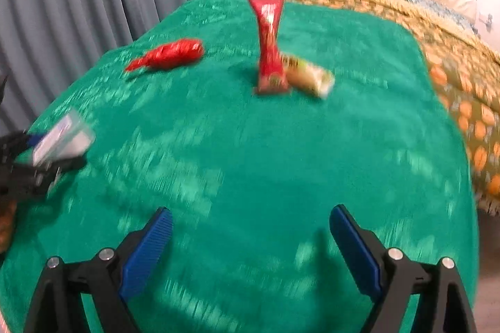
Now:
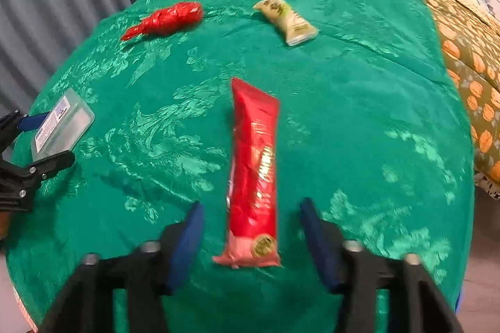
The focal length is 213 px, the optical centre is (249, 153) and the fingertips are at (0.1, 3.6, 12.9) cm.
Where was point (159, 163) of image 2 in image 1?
[156, 184]
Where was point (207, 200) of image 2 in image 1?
[203, 221]
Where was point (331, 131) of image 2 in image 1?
[327, 155]
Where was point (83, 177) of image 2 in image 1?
[77, 194]
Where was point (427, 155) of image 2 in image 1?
[423, 172]
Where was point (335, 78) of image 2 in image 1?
[329, 107]
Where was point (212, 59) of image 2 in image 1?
[211, 92]
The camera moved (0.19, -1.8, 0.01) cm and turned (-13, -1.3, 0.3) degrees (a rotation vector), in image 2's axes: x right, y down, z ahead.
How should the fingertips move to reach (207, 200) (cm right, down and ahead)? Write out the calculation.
Match in image 1: (203, 221)
Lens distortion: small
With the camera's turn undone = (203, 221) rotated by (13, 1.3, -0.3) degrees = (210, 171)
Shift in y = 171 - 200 = -29 px
Pixels from centre = 171 - 153 = 18 px
Depth = (focal length * move down - pixels from centre * move ahead) / shift = (213 * (-1.8) - 18 * 0.01) / (-29) = (-383.4 - 0.18) / (-29) = -383.58 / (-29) = 13.2 cm
Right of the camera = (x - centre x) * depth / focal length = (207 - 249) * 13.2 / 213 = -2.6 cm
Down from the camera = (y - centre y) * depth / focal length = (200 - 153) * 13.2 / 213 = 2.9 cm
Offset = (right, down, depth) - fingertips = (-2.6, 2.9, 13.2) - (0.1, 3.6, 12.9) = (-2.7, -0.7, 0.3) cm
Between the fingers? maybe
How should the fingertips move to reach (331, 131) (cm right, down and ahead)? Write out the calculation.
Match in image 1: (327, 155)
Lens distortion: too large to triangulate
Depth by eye ~ 15.6 cm
Right of the camera ~ 6.4 cm
Down from the camera ~ -1.7 cm
Offset = (right, down, depth) - fingertips = (6.4, -1.7, 15.6) - (0.1, 3.6, 12.9) = (6.3, -5.3, 2.7) cm
Between the fingers? no
